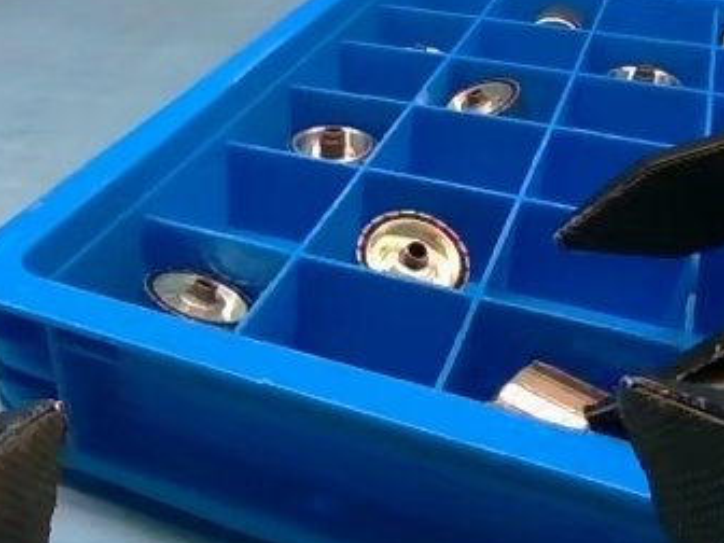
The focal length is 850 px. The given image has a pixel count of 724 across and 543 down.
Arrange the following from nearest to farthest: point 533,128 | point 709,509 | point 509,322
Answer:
point 709,509 → point 509,322 → point 533,128

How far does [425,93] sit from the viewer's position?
364 millimetres

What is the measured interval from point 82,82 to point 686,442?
1.546ft

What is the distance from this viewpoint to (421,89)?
0.399 metres

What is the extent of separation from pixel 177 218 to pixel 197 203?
0.54 inches

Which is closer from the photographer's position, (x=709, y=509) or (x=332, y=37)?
(x=709, y=509)

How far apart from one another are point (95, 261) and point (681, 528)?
191mm

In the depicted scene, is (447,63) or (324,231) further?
(447,63)

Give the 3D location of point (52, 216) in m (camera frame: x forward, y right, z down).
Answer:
(0.233, -0.086, -0.015)

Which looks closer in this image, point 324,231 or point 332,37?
point 324,231

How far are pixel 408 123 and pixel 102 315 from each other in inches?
6.99

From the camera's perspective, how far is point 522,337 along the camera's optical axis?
243 mm

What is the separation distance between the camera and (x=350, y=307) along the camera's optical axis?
0.259 m

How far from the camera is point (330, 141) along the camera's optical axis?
344 millimetres

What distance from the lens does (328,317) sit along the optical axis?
26.3 centimetres

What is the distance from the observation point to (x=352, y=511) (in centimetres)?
19.7

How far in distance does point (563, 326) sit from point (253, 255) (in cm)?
9.1

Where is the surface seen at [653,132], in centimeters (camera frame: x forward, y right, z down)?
(37.4, 12.1, -5.7)

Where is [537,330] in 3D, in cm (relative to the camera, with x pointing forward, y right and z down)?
(24.1, 4.8, 1.7)

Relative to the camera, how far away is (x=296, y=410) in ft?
0.598

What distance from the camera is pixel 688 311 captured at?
10.49 inches

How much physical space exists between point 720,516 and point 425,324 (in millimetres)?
165

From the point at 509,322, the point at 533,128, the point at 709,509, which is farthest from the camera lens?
the point at 533,128
